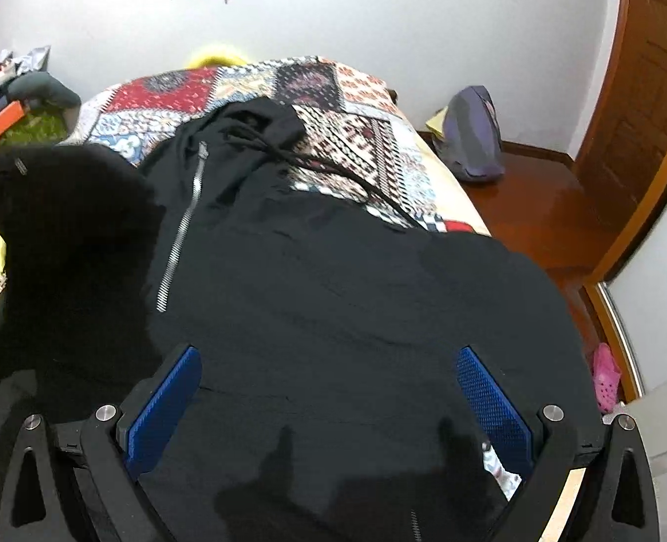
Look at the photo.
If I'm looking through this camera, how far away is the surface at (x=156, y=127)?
18.6 inches.
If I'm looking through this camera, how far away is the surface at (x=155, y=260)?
10.4 inches.
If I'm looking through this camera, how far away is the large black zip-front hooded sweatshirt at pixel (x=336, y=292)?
10.5 inches.
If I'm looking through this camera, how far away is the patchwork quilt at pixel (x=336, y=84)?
21.5 inches.
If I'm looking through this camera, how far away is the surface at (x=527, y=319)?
10.2 inches.
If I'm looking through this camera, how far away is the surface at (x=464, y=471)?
6.3 inches.
